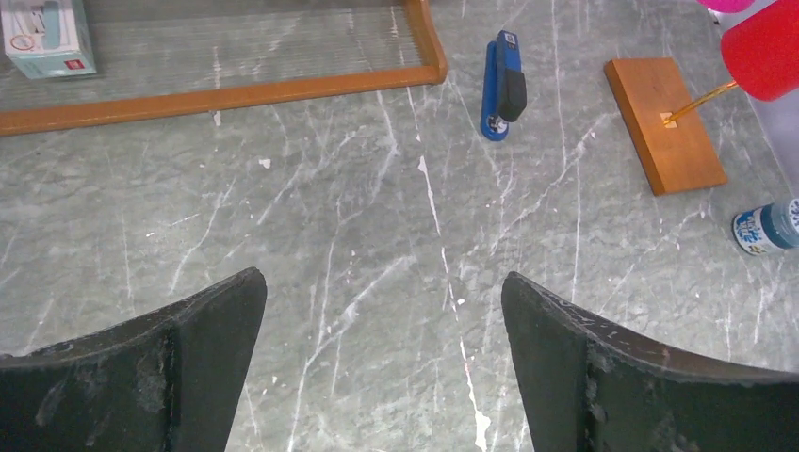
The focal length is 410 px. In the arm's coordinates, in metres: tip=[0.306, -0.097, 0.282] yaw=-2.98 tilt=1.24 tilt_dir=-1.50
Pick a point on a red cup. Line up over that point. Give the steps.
Red cup: at (761, 41)
Going straight down, the gripper lands at: (322, 335)
Gap right in the image ≈ 0.359 m
Gap up in the image ≈ 0.251 m
Image right, in the arm's axes = (cos(yaw), sin(yaw)) = (cos(-2.98), sin(-2.98)) = (-0.987, -0.161)
Image up, in the arm's axes = (-sin(yaw), cos(yaw)) = (0.161, -0.987)
Move = gap right · image right + gap up · image up = 0.359 · (-0.987, -0.161) + 0.251 · (0.161, -0.987) = (-0.314, -0.306) m
Goal = tip + move = (0.306, -0.097) + (-0.314, -0.306) = (-0.008, -0.403) m
Distance to move = √((-0.314)² + (-0.306)²) = 0.438 m
Lined up to begin with (within 0.02 m)? 0.438 ≥ 0.02, so no
